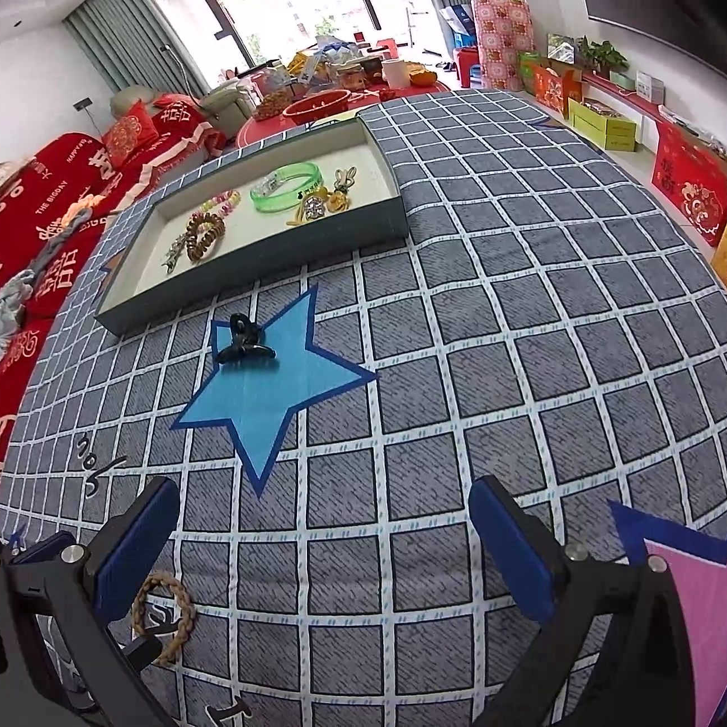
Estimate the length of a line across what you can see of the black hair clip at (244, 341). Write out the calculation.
Real size ≈ 2.9 cm
Endpoints: (241, 313), (246, 358)
Size in the image = √((246 − 241)² + (358 − 313)²) = 45 px
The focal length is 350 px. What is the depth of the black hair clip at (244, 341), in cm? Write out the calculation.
Distance = focal length × real size / size in the image = 350 × 2.9 / 45 = 22.6 cm
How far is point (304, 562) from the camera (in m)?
0.145
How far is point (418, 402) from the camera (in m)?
0.165
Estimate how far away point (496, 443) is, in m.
0.142
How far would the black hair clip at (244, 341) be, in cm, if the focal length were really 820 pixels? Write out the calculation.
Distance = focal length × real size / size in the image = 820 × 2.9 / 45 = 52.8 cm
